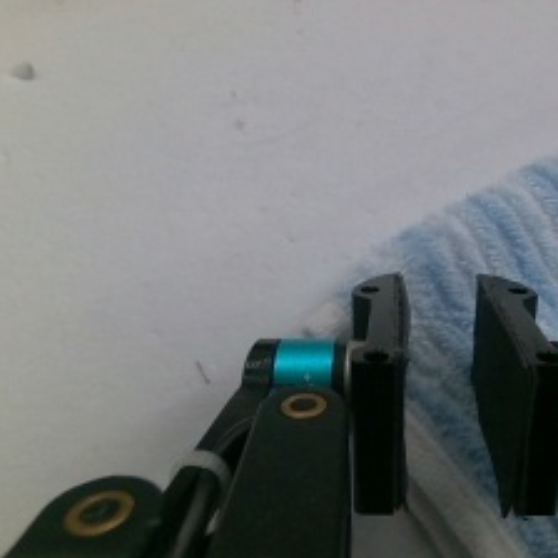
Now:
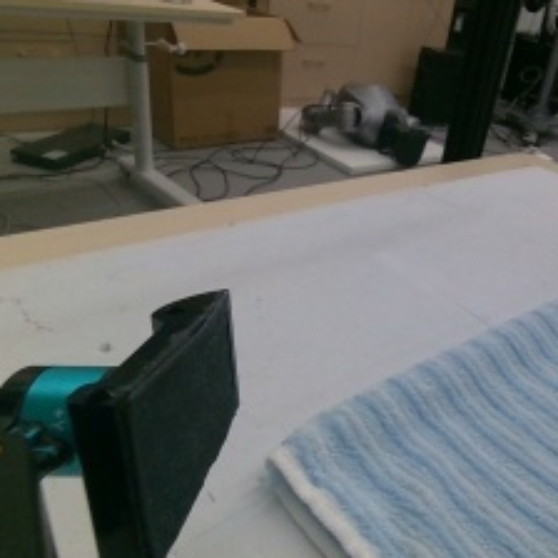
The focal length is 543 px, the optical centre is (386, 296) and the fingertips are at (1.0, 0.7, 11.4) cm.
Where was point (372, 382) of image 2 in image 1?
[503, 169]
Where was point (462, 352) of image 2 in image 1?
out of view
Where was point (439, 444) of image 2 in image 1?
out of view
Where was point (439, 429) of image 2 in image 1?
out of view
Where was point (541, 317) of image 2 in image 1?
out of view
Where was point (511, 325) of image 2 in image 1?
out of view
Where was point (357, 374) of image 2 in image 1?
[472, 148]
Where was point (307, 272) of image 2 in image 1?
out of view
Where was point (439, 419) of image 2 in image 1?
out of view
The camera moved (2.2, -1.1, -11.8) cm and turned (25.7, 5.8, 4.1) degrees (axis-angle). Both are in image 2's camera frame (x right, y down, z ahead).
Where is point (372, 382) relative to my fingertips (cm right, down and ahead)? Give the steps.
Same point in image 1: (503, 169)
Lens distortion: small
Corrected for the turn = (503, 169) rotated by (-25.7, -5.8, -4.1) degrees = (445, 411)
Parallax in x = 445 − 372 = 73 px
Pixels from centre = 445 − 386 = 59 px
Depth = (focal length × move right − pixels from centre × move ahead) ÷ parallax = (543 × 2.2 − 59 × (-11.8)) ÷ 73 = (1194.6 − (-696.2)) ÷ 73 = 1890.8 ÷ 73 = 25.9 cm
Right of the camera = (x − centre x) × depth ÷ focal length = (372 − 386) × 25.9 ÷ 543 = -0.7 cm
Down from the camera = (y − centre y) × depth ÷ focal length = (382 − 296) × 25.9 ÷ 543 = 4.1 cm
From the fingertips = (right, down, depth) − fingertips = (-0.7, 4.1, 25.9) − (1.0, 0.7, 11.4) = (-1.7, 3.4, 14.5) cm
If I closed now, would that point be between the fingertips? no
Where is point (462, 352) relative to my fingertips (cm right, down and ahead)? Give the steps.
Same point in image 1: out of view, so can't triangulate
Depth ≈ 28.5 cm
Right of the camera = (x − centre x) × depth ÷ focal length = (462 − 386) × 28.5 ÷ 543 = 4.0 cm
Down from the camera = (y − centre y) × depth ÷ focal length = (352 − 296) × 28.5 ÷ 543 = 2.9 cm
From the fingertips = (right, down, depth) − fingertips = (4.0, 2.9, 28.5) − (1.0, 0.7, 11.4) = (3.0, 2.2, 17.1) cm
If I closed now, would that point be between the fingertips? no
